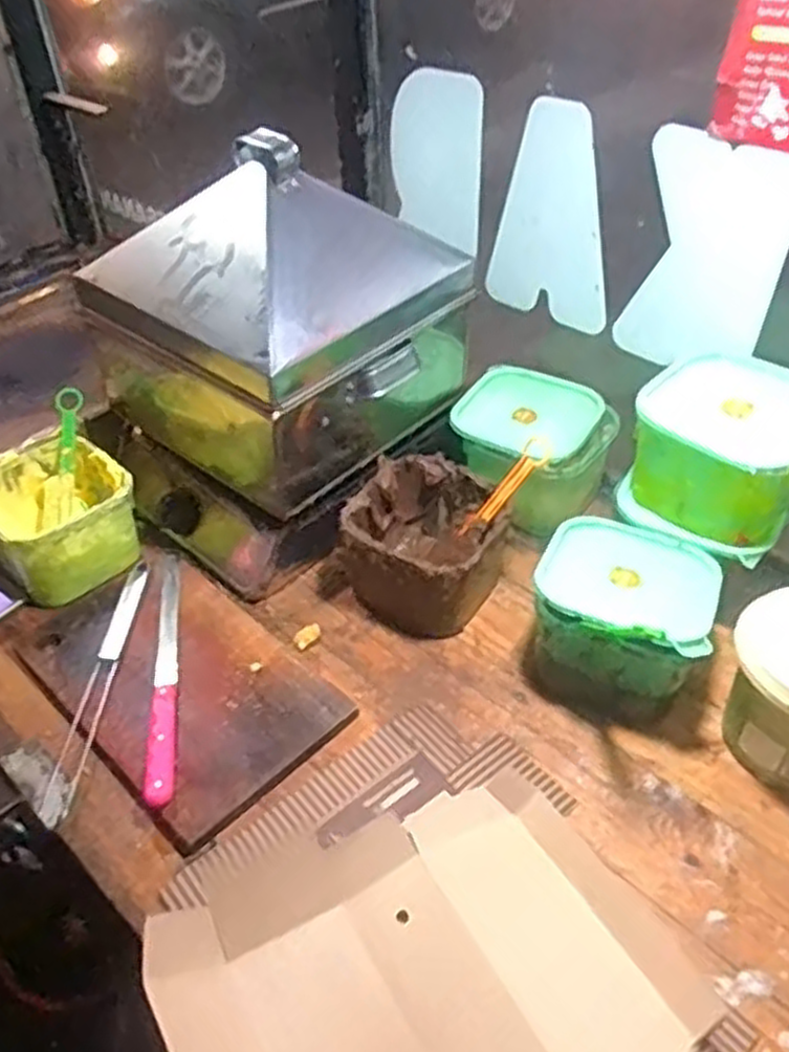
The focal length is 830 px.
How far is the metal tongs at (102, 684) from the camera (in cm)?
78.7
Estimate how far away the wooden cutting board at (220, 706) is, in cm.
78.6
